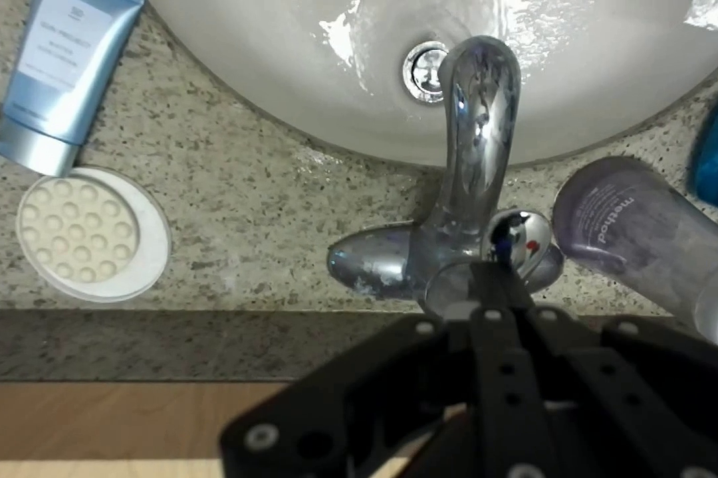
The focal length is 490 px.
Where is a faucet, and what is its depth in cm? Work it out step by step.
Location: (387, 261)
Edge pixels: (376, 297), (518, 63)
Size in the image = sqrt((518 - 376)^2 + (297 - 63)^2) = 274 px
True size ≈ 16.5 cm
Depth = focal length * true size / size in the image = 490 * 16.5 / 274 = 29.5 cm
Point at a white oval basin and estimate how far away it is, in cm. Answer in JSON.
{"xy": [307, 55], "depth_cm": 29.3}
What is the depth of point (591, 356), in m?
0.102
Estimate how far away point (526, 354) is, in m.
0.103
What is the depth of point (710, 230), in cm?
23.9
